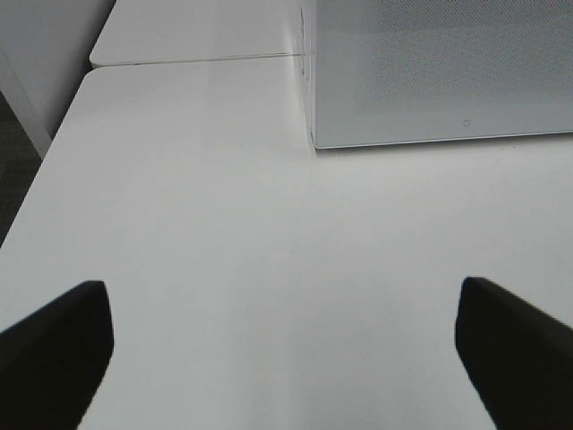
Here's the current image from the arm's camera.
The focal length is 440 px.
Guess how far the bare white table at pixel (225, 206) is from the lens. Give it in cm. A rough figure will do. 47
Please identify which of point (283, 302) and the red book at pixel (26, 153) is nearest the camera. No red book in view.
